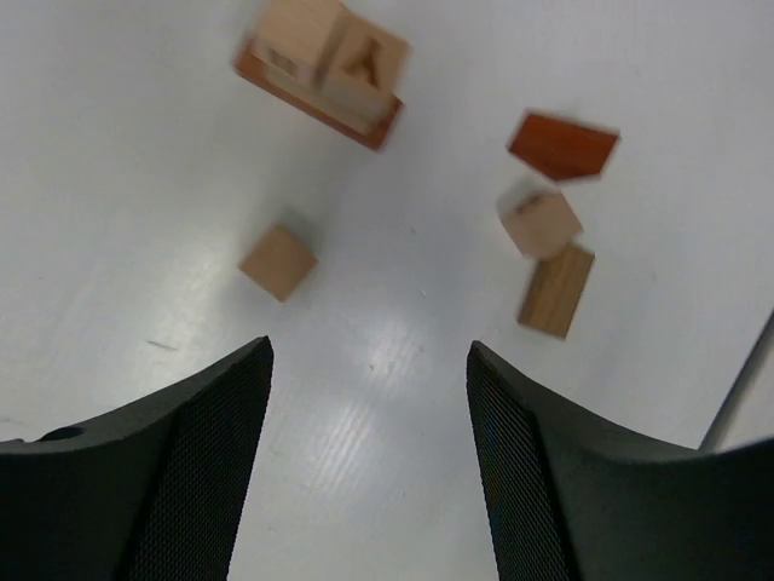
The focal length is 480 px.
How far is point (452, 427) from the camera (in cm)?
31.5
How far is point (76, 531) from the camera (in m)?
0.061
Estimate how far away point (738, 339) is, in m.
0.352
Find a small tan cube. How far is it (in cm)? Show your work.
Location: (281, 260)
Edge pixels: (261, 285), (298, 240)
Size in the image = sqrt((298 - 261)^2 + (285 - 240)^2) = 58 px
True size ≈ 3.2 cm
Distance = focal length * true size / size in the image = 480 * 3.2 / 58 = 26.5 cm
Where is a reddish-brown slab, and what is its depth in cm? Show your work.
Location: (565, 150)
Edge pixels: (514, 138), (605, 162)
Size in the image = sqrt((605 - 514)^2 + (162 - 138)^2) = 94 px
True size ≈ 5.7 cm
Distance = focal length * true size / size in the image = 480 * 5.7 / 94 = 29.1 cm
